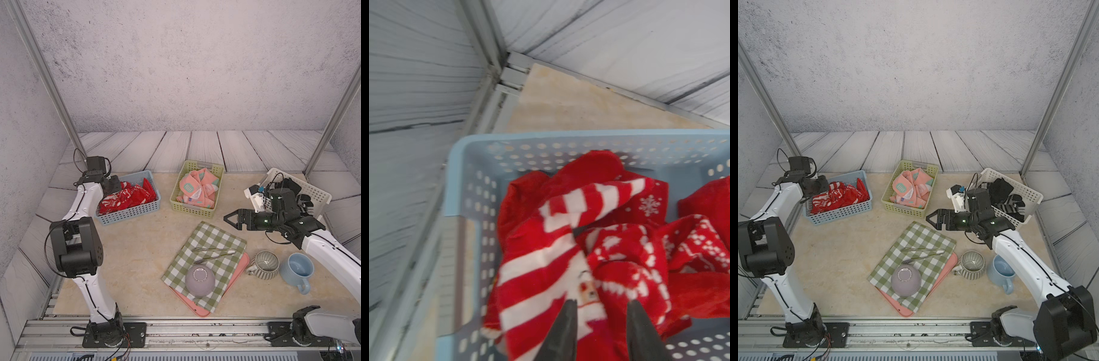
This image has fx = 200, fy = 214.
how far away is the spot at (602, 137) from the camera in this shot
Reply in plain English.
Its depth is about 19 centimetres.

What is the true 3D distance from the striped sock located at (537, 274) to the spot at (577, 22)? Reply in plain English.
I'd say 28 centimetres.

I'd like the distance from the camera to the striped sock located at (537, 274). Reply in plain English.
I'd say 17 centimetres.

